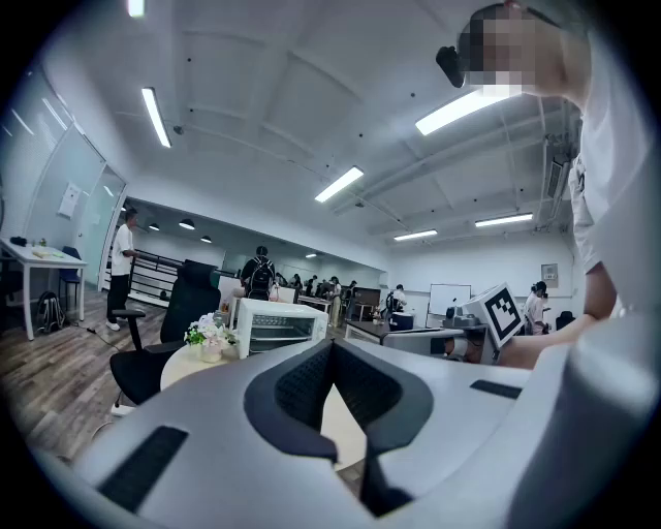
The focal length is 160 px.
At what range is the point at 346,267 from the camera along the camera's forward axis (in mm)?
5660

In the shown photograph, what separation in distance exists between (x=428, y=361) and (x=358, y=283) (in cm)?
572.5

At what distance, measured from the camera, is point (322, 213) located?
4.326 meters

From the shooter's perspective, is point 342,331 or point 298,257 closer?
point 342,331

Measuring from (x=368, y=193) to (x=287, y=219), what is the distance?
2.091 meters

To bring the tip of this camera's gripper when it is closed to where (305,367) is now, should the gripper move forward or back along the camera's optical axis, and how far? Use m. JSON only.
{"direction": "back", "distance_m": 0.035}

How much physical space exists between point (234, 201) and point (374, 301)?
517.2cm

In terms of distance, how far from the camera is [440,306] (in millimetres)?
3855

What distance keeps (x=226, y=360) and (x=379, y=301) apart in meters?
5.399

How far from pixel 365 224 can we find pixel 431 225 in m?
2.044

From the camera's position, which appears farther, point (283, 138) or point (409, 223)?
point (409, 223)

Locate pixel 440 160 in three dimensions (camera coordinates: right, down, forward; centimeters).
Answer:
(188.8, -178.0, 203.0)

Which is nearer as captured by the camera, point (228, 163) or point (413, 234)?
point (228, 163)

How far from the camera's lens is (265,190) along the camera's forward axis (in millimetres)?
3411

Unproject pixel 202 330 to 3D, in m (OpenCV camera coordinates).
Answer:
(-0.514, 0.266, 0.499)

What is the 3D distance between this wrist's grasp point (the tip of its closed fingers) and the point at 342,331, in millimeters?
4234

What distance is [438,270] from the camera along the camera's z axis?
164.91 inches

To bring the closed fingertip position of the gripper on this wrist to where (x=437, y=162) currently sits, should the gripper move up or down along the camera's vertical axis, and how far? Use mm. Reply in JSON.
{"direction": "up", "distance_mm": 1805}

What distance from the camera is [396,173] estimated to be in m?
2.648

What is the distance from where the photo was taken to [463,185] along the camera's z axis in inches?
92.36

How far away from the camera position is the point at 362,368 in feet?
0.247

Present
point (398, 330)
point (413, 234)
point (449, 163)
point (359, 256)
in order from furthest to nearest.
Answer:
point (359, 256) > point (413, 234) > point (449, 163) > point (398, 330)

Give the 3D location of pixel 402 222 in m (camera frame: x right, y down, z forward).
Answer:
(2.119, -1.232, 4.241)

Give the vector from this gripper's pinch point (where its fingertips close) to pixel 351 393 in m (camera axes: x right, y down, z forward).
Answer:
(0.006, 0.029, -0.028)

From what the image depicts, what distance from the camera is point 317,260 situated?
552.9cm

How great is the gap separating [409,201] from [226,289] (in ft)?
15.098

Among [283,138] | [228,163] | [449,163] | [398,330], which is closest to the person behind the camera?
[398,330]
